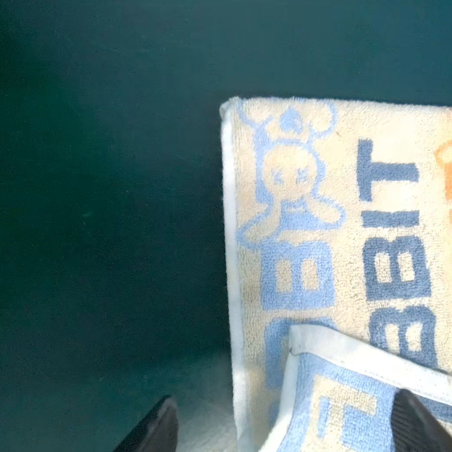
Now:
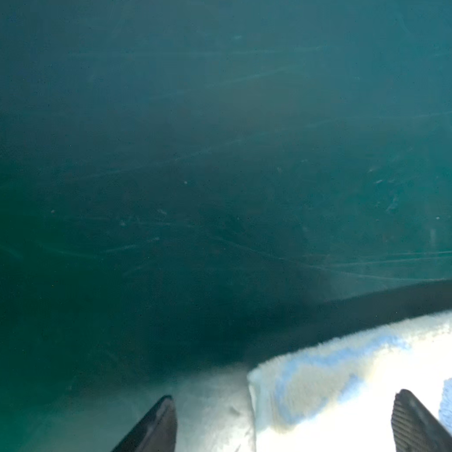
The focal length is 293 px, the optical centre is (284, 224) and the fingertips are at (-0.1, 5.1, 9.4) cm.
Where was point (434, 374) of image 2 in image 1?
[353, 133]
